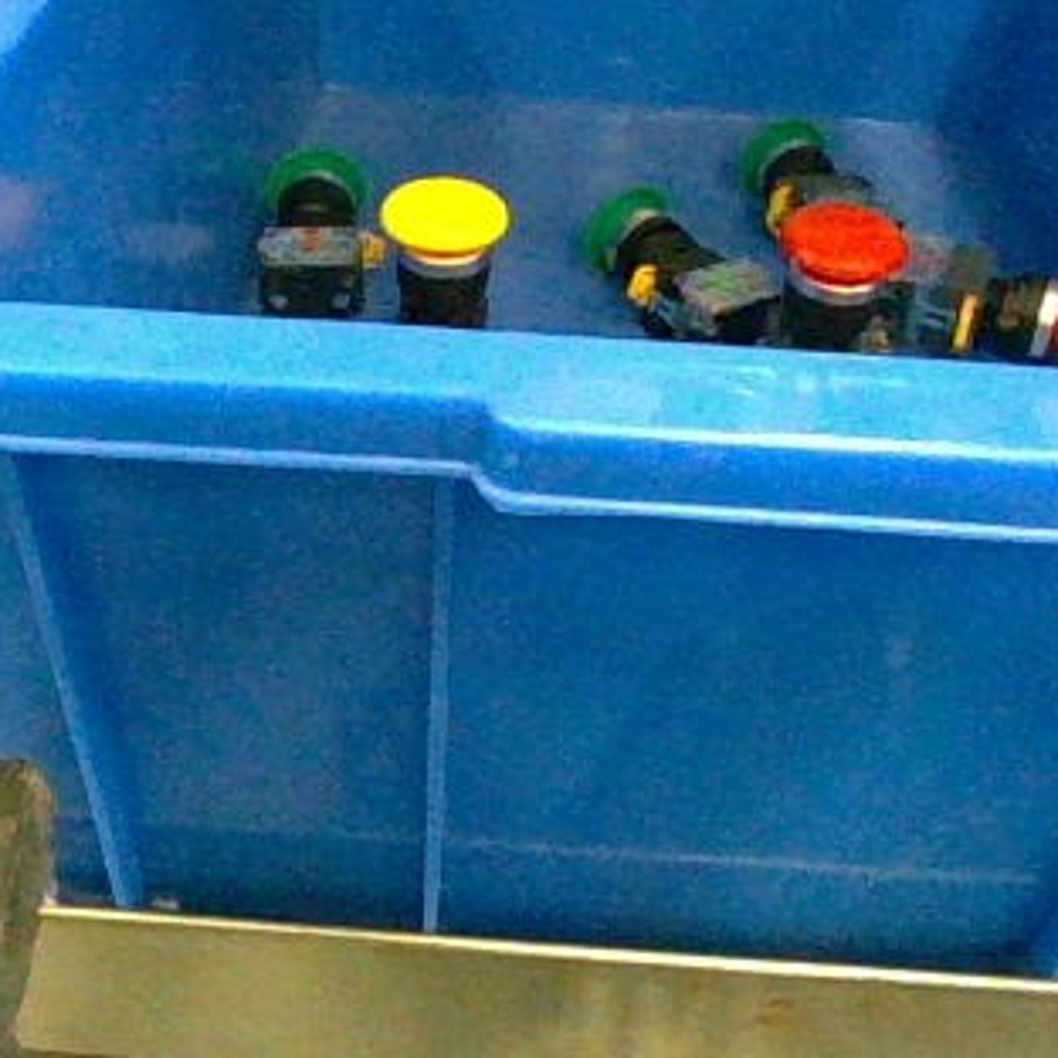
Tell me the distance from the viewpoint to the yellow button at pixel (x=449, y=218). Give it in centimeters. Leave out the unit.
44.0

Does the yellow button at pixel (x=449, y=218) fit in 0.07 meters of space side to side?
yep

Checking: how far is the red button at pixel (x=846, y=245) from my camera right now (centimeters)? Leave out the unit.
43.9

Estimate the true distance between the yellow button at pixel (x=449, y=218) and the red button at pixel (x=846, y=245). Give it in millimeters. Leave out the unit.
129

